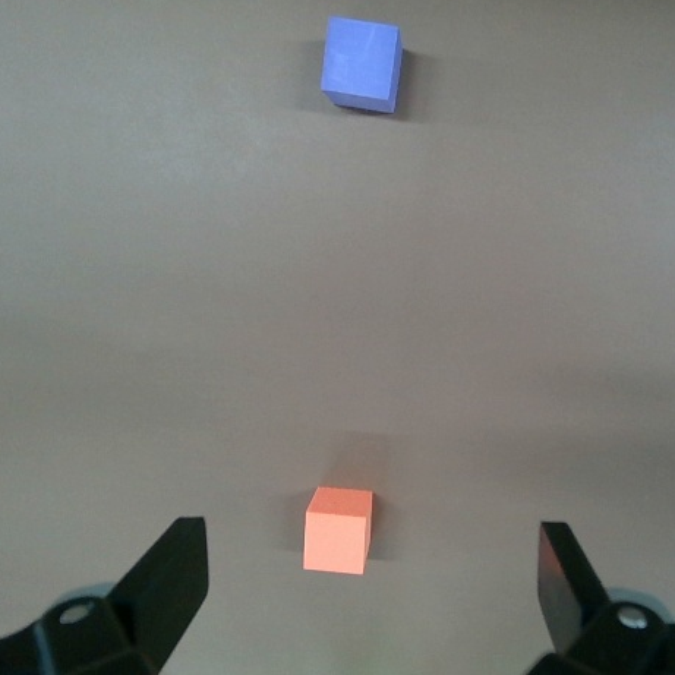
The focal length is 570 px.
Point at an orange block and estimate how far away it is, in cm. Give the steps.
Location: (338, 524)
Endpoints: (334, 572), (341, 489)
Apparent span = √((341 − 334)² + (572 − 489)²) = 83 px
True span ≈ 8.2 cm
Depth = focal length × true span ÷ apparent span = 570 × 8.2 ÷ 83 = 56.3 cm
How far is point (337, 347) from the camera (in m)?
0.585
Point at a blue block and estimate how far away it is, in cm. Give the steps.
Location: (363, 49)
Endpoints: (323, 60), (399, 69)
Apparent span = √((399 − 323)² + (69 − 60)²) = 77 px
True span ≈ 6.5 cm
Depth = focal length × true span ÷ apparent span = 570 × 6.5 ÷ 77 = 48.1 cm
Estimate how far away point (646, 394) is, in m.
0.583
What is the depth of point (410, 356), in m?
0.584
